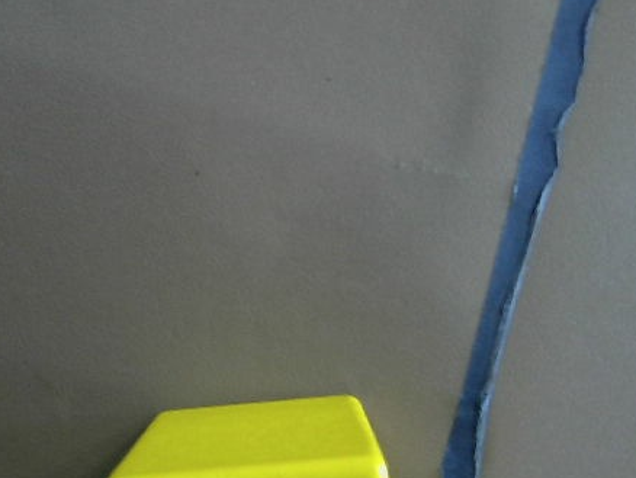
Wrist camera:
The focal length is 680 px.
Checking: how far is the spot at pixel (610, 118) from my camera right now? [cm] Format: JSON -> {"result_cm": 17.8}
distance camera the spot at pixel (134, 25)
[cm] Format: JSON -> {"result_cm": 17.2}
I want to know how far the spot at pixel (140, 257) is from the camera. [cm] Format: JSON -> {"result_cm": 17.1}
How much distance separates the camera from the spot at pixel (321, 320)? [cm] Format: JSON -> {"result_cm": 17.3}
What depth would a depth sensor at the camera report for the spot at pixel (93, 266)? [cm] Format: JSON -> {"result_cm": 17.0}
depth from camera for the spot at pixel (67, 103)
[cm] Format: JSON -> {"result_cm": 17.1}
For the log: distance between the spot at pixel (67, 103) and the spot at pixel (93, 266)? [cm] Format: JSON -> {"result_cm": 4.3}
